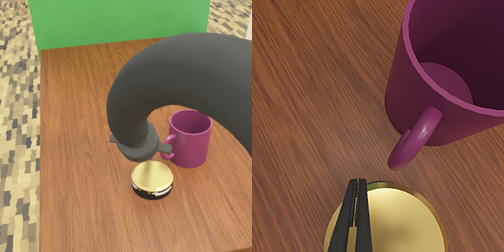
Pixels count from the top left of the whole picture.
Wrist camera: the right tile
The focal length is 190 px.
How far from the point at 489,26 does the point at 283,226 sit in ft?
0.732

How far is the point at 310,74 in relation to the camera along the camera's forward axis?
19.1 centimetres

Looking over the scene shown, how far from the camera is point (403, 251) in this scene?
126mm

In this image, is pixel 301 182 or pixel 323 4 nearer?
pixel 301 182

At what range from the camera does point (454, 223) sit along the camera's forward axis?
0.165m

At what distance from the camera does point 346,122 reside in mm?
181

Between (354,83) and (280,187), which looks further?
(354,83)

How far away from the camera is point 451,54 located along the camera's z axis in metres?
0.180

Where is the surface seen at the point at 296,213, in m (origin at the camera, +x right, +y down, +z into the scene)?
(-0.070, 0.074, 0.159)

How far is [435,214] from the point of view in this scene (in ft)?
0.444

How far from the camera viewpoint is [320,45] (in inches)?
7.89

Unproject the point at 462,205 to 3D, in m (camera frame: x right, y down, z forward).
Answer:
(0.074, 0.069, 0.170)

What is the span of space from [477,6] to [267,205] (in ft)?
0.725

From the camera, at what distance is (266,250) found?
0.495 ft

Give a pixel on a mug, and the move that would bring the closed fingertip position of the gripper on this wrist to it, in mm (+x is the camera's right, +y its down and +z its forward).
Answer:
(466, 65), offset (97, -96, 46)

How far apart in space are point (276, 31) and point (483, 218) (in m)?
0.274

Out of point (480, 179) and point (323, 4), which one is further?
point (323, 4)

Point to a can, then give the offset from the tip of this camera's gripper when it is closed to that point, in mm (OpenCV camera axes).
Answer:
(397,221), offset (27, 26, -5)

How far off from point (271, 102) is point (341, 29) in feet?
0.351
